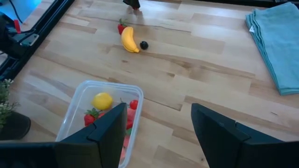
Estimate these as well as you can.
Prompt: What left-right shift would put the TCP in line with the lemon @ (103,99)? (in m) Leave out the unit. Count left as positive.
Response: +0.12

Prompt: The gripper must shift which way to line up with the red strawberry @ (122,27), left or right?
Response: left

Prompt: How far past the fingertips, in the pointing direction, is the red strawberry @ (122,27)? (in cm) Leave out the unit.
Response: 41

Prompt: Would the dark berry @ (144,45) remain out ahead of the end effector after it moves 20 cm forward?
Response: yes

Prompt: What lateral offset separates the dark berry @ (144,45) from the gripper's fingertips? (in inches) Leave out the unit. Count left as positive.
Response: +1

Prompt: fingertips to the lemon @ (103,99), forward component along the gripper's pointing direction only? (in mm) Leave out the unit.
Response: 232

